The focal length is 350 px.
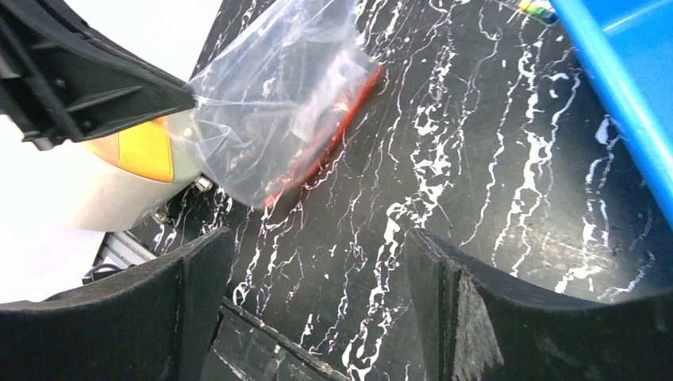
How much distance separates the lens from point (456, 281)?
0.088 metres

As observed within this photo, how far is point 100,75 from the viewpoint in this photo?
0.224 meters

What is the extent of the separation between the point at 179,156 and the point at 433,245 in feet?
1.723

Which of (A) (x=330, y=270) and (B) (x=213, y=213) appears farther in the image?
(B) (x=213, y=213)

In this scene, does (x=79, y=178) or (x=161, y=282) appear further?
(x=79, y=178)

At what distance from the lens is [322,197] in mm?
485

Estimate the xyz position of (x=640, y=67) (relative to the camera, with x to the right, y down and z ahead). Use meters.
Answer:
(0.293, -0.122, 0.328)

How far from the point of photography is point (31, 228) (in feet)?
2.099

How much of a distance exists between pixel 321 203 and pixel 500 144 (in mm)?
237

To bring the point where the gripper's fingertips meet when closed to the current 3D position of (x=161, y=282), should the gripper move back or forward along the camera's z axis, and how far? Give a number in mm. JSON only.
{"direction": "back", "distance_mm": 63}

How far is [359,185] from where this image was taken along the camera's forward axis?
459mm

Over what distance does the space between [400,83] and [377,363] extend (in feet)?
1.158

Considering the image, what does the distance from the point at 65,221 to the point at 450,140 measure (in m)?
0.542

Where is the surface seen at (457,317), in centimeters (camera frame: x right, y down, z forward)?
(3.1, 3.2, 8.8)

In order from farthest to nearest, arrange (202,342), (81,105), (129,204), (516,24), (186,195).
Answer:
(186,195) > (129,204) > (516,24) > (81,105) > (202,342)

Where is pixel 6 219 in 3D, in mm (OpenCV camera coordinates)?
(-590, 45, 609)

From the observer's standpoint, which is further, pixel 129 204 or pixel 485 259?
pixel 129 204

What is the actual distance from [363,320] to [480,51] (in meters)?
0.356

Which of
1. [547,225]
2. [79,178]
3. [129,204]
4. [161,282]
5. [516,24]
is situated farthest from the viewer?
[129,204]

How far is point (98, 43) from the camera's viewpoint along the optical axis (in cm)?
22.4

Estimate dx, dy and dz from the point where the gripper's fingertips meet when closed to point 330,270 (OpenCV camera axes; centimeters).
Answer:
(0.0, 8.2, 29.8)

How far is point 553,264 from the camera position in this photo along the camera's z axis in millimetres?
325

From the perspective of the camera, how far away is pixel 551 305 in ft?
0.205

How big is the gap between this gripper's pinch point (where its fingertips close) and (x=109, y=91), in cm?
18.8

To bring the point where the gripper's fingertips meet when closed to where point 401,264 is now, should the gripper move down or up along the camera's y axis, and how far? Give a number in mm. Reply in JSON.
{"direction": "down", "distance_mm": 65}

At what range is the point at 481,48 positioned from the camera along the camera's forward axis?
16.62 inches

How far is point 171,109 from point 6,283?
66.5 cm
